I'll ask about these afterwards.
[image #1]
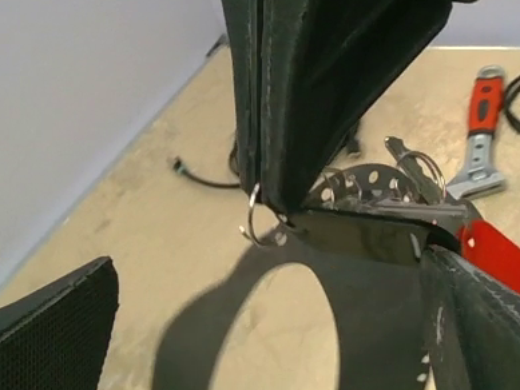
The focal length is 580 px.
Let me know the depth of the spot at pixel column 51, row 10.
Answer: 775 millimeters.
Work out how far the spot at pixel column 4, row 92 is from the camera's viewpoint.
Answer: 742 millimeters.
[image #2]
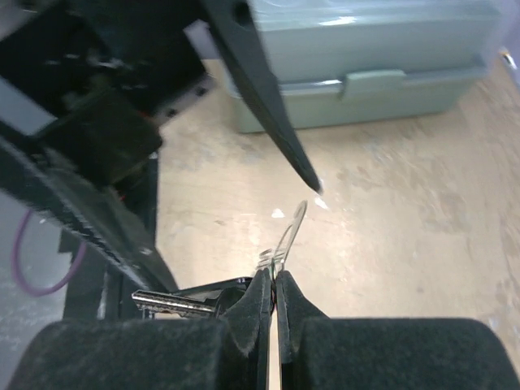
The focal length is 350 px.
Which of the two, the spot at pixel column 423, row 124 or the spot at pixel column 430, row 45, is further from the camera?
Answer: The spot at pixel column 423, row 124.
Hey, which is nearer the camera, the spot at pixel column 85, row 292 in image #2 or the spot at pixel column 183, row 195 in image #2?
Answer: The spot at pixel column 85, row 292 in image #2.
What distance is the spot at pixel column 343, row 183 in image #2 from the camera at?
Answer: 570 millimeters.
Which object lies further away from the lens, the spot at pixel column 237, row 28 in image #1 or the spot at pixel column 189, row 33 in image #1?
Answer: The spot at pixel column 189, row 33 in image #1.
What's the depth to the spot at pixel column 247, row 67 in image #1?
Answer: 145 millimeters.
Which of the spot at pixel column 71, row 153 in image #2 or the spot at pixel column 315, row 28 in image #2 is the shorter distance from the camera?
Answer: The spot at pixel column 71, row 153 in image #2.
